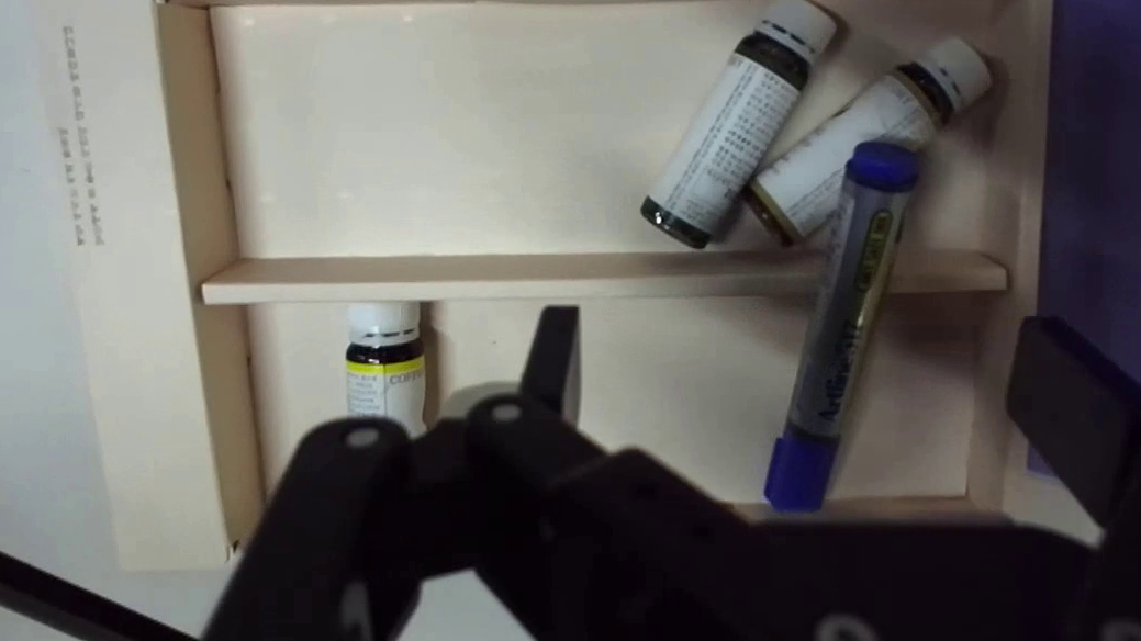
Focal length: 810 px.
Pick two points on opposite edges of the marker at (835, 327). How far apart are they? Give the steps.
Actual size ~ 1.6 cm
Endpoints: (811, 320), (866, 336)
Size in the image = sqrt((866 - 811)**2 + (336 - 320)**2) = 57 px
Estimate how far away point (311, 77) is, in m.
0.251
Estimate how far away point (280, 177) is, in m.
0.256
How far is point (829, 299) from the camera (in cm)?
22.4
